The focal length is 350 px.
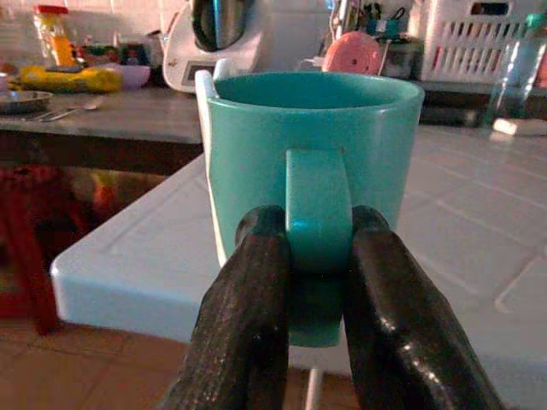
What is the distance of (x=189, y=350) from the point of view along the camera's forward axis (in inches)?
2.28

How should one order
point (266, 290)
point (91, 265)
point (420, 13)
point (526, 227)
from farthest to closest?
point (420, 13) > point (526, 227) > point (91, 265) > point (266, 290)

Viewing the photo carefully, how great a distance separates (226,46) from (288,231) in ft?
3.29

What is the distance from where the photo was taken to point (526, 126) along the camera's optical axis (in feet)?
2.22

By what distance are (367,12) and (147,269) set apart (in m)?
0.96

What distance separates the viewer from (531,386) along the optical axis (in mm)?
175

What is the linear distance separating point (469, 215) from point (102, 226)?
33.9 centimetres

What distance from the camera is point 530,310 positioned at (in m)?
0.21

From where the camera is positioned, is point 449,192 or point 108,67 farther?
point 108,67

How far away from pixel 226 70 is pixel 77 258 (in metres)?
0.18

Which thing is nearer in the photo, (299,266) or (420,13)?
(299,266)

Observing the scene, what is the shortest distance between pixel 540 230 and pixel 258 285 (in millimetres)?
354

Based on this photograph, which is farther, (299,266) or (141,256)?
(141,256)

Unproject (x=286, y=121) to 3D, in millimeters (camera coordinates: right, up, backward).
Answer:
(4, 21, -95)

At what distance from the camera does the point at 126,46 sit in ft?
3.89

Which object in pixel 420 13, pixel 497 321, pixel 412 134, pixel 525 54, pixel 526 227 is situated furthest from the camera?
pixel 420 13

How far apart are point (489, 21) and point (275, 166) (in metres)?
0.84

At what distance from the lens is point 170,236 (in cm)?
27.9

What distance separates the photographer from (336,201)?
0.263 ft

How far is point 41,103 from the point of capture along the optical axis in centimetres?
77.1

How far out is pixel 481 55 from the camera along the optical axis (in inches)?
29.67

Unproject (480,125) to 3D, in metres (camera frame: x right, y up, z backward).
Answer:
(0.434, 0.154, -0.723)

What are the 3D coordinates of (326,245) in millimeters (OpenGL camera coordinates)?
(11, -10, -76)
